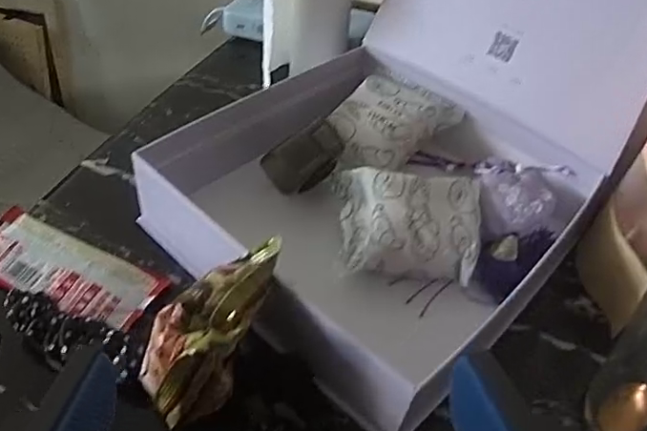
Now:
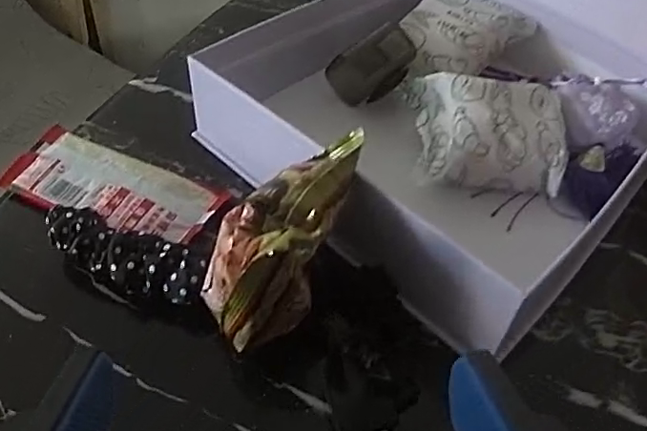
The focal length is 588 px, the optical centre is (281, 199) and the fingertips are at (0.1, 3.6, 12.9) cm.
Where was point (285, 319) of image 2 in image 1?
[209, 404]
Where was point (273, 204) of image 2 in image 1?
[199, 305]
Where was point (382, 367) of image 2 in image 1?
out of view
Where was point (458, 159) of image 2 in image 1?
[375, 253]
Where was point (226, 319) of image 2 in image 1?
[160, 401]
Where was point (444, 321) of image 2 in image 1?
[354, 402]
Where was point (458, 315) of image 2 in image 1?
[364, 399]
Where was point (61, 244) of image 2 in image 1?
[18, 326]
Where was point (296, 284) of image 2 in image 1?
[217, 376]
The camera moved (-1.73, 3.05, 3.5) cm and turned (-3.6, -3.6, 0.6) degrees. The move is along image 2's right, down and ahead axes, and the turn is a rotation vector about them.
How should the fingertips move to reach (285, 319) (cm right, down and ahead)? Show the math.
In image 1: (209, 404)
Lens distortion: too large to triangulate
Depth by eye ≈ 23.2 cm
Right of the camera = (x - centre x) × depth / focal length = (285 - 281) × 23.2 / 588 = 0.2 cm
Down from the camera = (y - centre y) × depth / focal length = (319 - 199) × 23.2 / 588 = 4.7 cm
Offset = (right, down, depth) - fingertips = (0.2, 4.7, 23.2) - (0.1, 3.6, 12.9) = (0.1, 1.1, 10.3) cm
Between the fingers? no
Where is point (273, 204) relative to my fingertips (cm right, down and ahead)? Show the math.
In image 1: (199, 305)
Lens distortion: small
With the camera's turn undone = (199, 305) rotated by (3.6, 3.6, -0.6) degrees = (238, 267)
Disparity in y = 267 - 204 = 63 px
Pixels from centre = 267 - 199 = 68 px
Depth = (focal length × move down - pixels from centre × move ahead) / disparity = (588 × 3.05 - 68 × 3.5) / 63 = (1793.4 - 238) / 63 = 1555.4 / 63 = 24.7 cm
Right of the camera = (x - centre x) × depth / focal length = (273 - 281) × 24.7 / 588 = -0.3 cm
Down from the camera = (y - centre y) × depth / focal length = (204 - 199) × 24.7 / 588 = 0.2 cm
Offset = (right, down, depth) - fingertips = (-0.3, 0.2, 24.7) - (0.1, 3.6, 12.9) = (-0.4, -3.4, 11.8) cm
Between the fingers? no
